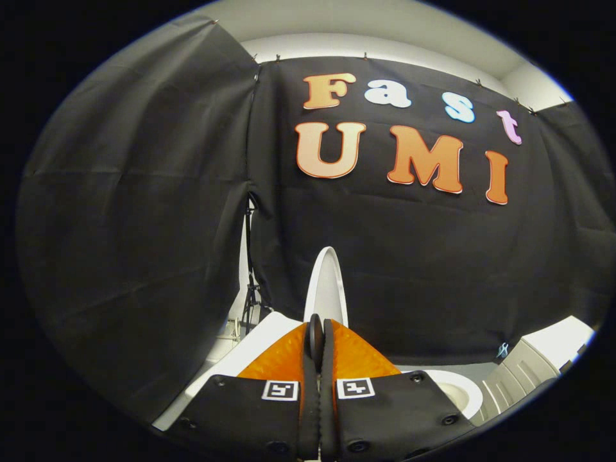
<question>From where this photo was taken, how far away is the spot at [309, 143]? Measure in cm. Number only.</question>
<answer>110.7</answer>
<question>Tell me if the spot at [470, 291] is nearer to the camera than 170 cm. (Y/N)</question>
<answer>Y</answer>
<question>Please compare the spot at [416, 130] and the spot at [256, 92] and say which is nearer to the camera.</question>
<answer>spot at [416, 130]</answer>
